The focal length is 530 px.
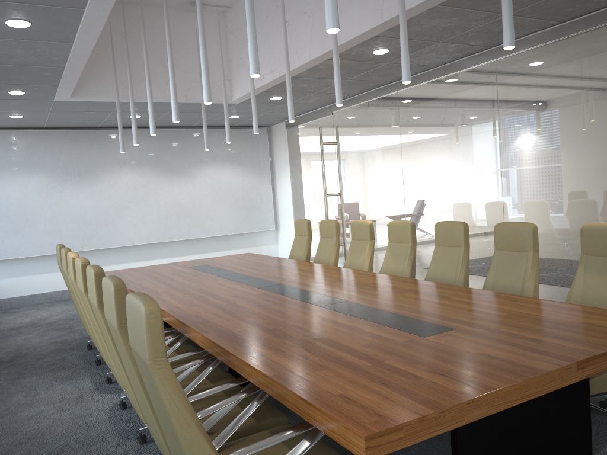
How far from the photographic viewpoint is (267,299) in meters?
4.66

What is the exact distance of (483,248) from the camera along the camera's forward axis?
7.32m

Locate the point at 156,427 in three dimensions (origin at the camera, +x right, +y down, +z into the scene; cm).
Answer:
(-82, 112, 294)

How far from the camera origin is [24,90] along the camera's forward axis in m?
7.20

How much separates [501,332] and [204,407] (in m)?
1.96

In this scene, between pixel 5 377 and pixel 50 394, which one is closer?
pixel 50 394

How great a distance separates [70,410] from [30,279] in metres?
6.67

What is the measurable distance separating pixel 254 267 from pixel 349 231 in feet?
12.3

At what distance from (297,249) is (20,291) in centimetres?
602

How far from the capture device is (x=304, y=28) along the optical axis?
267 inches

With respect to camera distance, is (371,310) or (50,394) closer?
(371,310)

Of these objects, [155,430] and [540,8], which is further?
[540,8]

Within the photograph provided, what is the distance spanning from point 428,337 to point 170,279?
3.99 metres

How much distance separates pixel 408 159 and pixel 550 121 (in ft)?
8.54

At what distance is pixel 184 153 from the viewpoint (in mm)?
11760

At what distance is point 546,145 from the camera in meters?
6.31

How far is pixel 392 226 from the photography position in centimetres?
620

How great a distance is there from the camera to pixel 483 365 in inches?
102

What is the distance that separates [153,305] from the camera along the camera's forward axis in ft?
7.28

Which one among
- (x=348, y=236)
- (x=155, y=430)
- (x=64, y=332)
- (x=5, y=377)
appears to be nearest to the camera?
(x=155, y=430)

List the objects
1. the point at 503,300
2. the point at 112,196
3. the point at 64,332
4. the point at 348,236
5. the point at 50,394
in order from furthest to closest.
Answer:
the point at 112,196 → the point at 348,236 → the point at 64,332 → the point at 50,394 → the point at 503,300

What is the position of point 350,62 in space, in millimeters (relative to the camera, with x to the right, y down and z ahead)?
(630, -2209, 7032)

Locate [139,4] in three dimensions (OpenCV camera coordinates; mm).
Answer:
(-2608, -3538, 8334)
